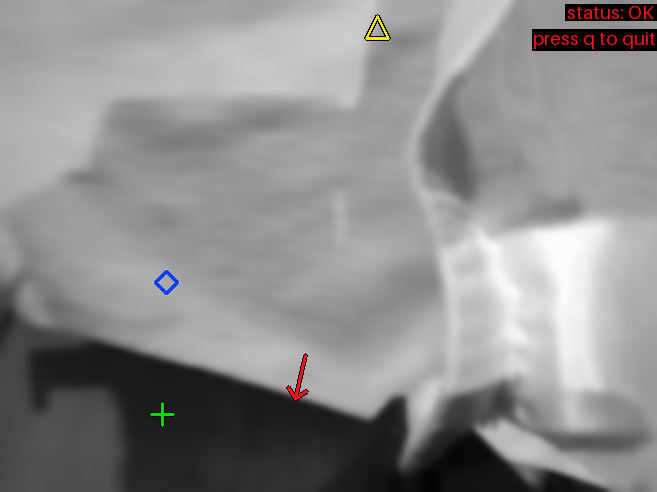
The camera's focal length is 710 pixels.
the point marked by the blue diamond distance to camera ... 26cm.
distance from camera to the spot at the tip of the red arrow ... 25cm.
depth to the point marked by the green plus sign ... 25cm.
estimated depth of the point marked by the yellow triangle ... 27cm.
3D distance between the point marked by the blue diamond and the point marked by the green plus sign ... 5cm.
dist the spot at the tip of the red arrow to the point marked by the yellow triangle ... 14cm.
